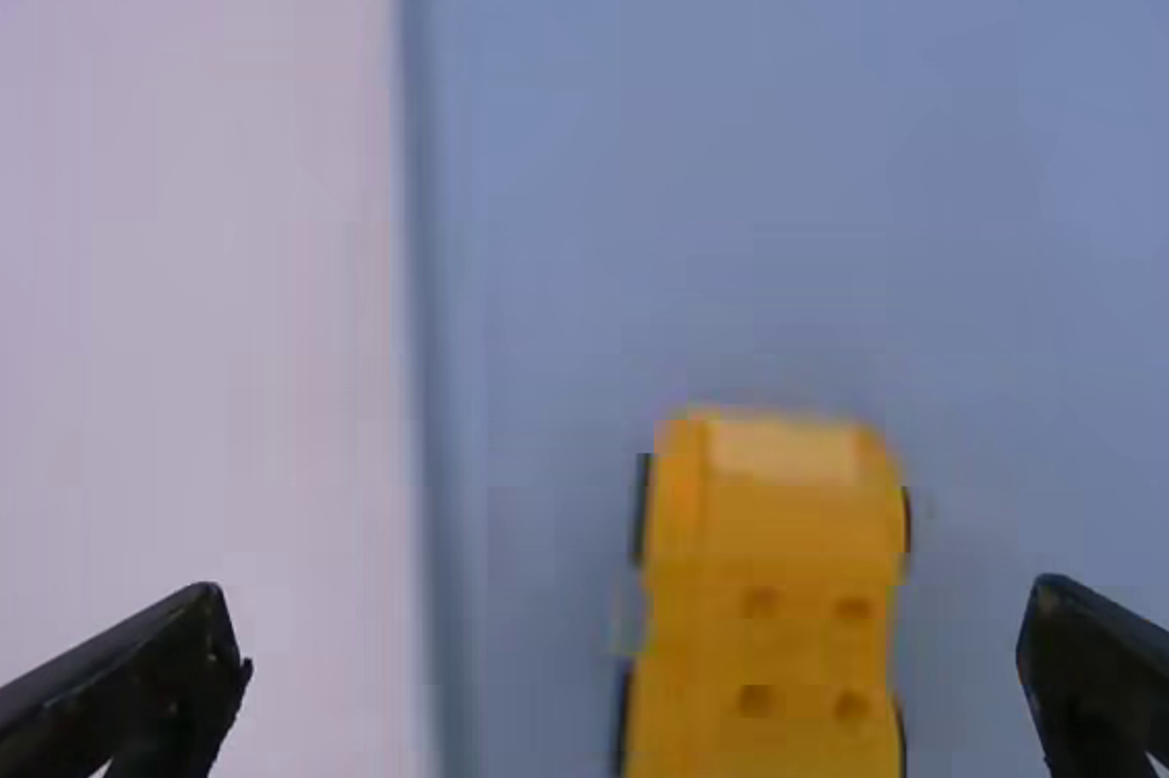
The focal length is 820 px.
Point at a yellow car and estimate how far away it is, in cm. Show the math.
Location: (774, 518)
Edges: (649, 613), (891, 620)
Size in pixels = √((891 - 649)² + (620 - 613)²) = 242 px
Real size ≈ 4.6 cm
Distance from the camera = focal length · real size / size in pixels = 820 · 4.6 / 242 = 15.6 cm
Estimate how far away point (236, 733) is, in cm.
20.2
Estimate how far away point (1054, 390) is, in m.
0.219
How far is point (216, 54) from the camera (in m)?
0.253
